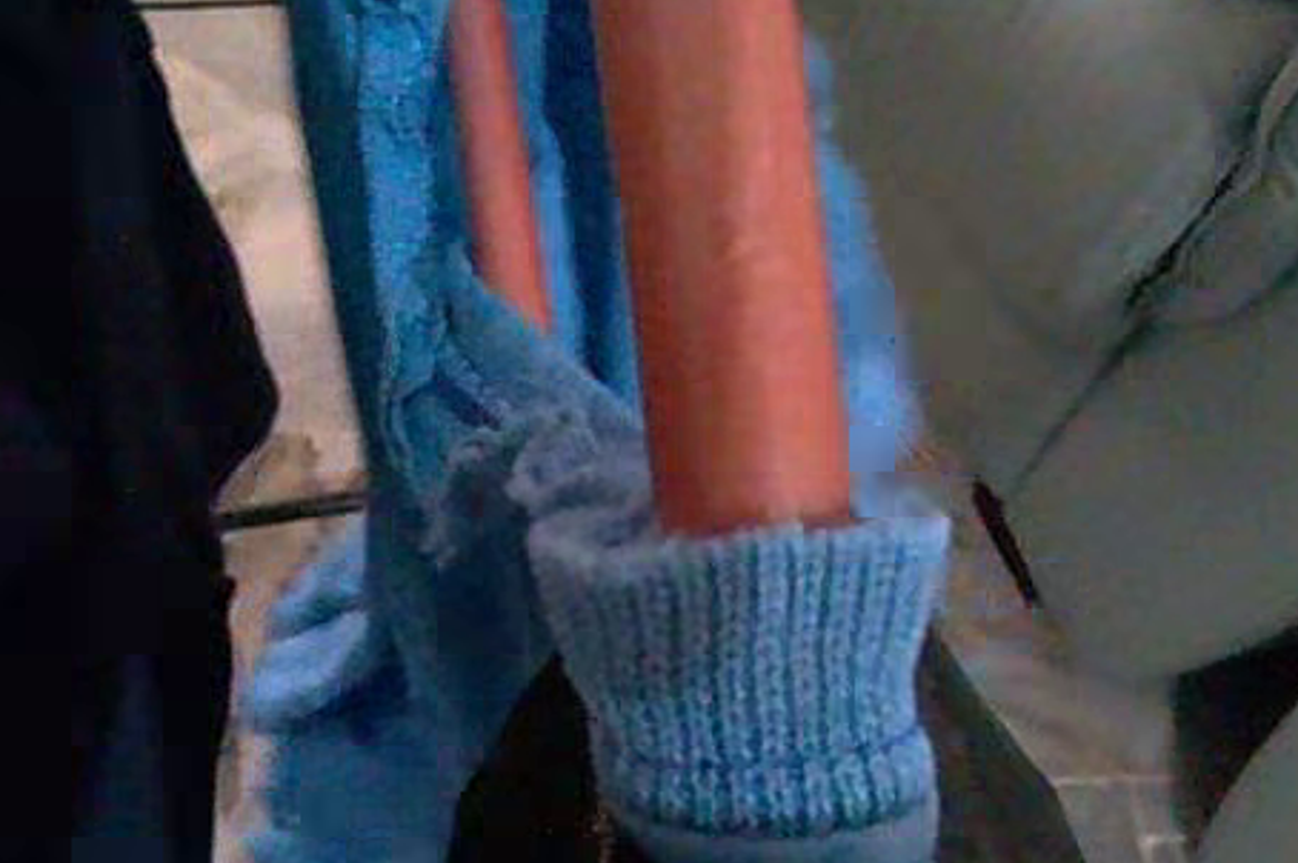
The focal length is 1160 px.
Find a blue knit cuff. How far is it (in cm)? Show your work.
Pixel: (744, 667)
Opposite edges: (565, 655), (914, 678)
Span in the image = sqrt((914 - 565)**2 + (678 - 655)**2) = 350 px
True span ~ 1.8 cm
Depth = focal length * true span / span in the image = 1160 * 1.8 / 350 = 6.0 cm
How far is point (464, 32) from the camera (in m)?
0.119
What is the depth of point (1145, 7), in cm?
57.6
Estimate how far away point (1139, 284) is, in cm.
62.3
